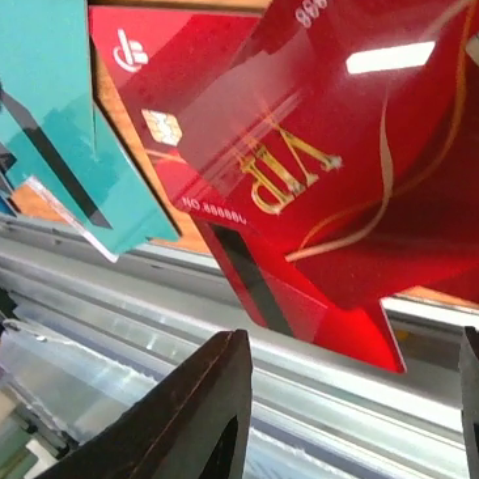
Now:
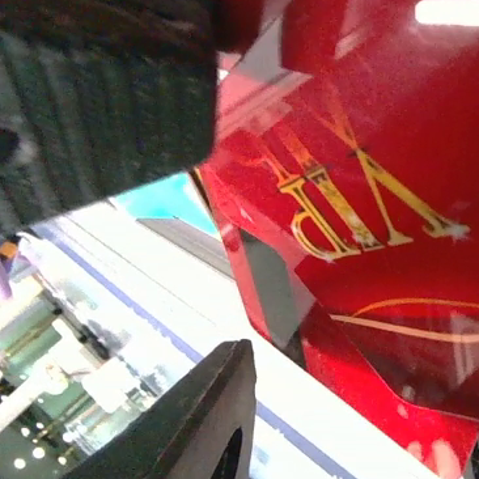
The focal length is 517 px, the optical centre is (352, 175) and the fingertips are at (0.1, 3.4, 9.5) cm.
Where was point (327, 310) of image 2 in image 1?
[283, 254]
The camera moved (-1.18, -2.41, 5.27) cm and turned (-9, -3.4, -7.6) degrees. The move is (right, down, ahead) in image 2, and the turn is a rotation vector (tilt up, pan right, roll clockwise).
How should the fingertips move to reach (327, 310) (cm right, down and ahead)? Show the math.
In image 1: (283, 254)
Lens distortion: small
With the camera's turn undone = (283, 254) rotated by (9, 3.4, 7.6) degrees = (310, 165)
Parallax in y = 165 - 310 = -145 px
Pixels from centre = 165 - 175 = -10 px
Depth = (focal length · move down - pixels from centre · move ahead) / parallax = (517 · (-2.41) - (-10) · 5.27) / (-145) = (-1245.97 - (-52.7)) / (-145) = -1193.27 / (-145) = 8.2 cm
Right of the camera = (x - centre x) · depth / focal length = (327 - 352) · 8.2 / 517 = -0.4 cm
Down from the camera = (y - centre y) · depth / focal length = (310 - 175) · 8.2 / 517 = 2.1 cm
Offset = (right, down, depth) - fingertips = (-0.4, 2.1, 8.2) - (0.1, 3.4, 9.5) = (-0.5, -1.3, -1.3) cm
If I closed now, would that point be between the fingertips? maybe
